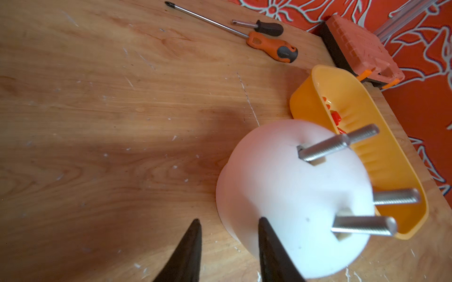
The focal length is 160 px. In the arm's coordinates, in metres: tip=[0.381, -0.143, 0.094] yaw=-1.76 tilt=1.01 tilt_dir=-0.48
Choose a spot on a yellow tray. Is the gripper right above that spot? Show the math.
Yellow tray: pixel (330, 82)
Spot straight below the gripper: (197, 225)
Gap right in the picture ≈ 0.230 m
Gap up in the picture ≈ 0.230 m
Picture right, in the arm's axes = (cos(yaw), sin(yaw)) = (cos(-1.76), sin(-1.76)) = (-0.188, -0.982)
Picture up, in the arm's axes = (-sin(yaw), cos(yaw)) = (0.982, -0.188)
Move = gap right × picture right + gap up × picture up = 0.230 × (-0.188, -0.982) + 0.230 × (0.982, -0.188) = (0.183, -0.269) m
Target = tip + move = (0.381, -0.143) + (0.183, -0.269) = (0.564, -0.412) m
Distance to move = √(0.183² + (-0.269)²) = 0.325 m
Lined up (within 0.02 m)? 0.325 ≥ 0.02, so no
